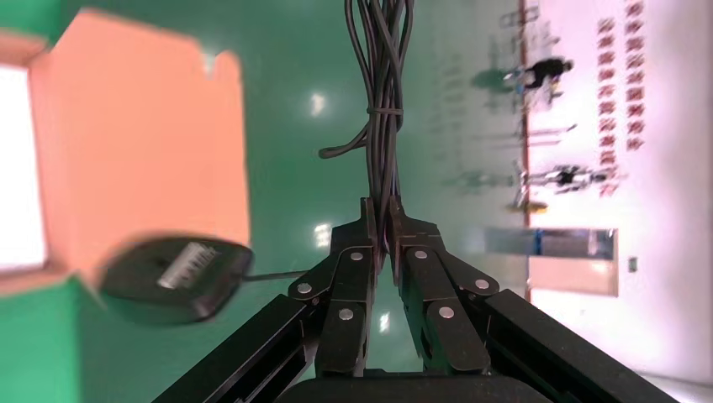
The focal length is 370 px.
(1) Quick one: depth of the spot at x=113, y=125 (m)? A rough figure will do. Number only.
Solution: 0.4
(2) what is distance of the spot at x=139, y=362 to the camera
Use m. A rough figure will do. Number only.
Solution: 0.5
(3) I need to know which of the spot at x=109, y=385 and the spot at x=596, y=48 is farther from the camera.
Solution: spot at x=596, y=48
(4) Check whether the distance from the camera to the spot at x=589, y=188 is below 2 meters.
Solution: no
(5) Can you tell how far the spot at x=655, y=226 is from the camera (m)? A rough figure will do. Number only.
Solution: 3.8
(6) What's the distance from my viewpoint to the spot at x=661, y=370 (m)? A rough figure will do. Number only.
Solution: 3.8
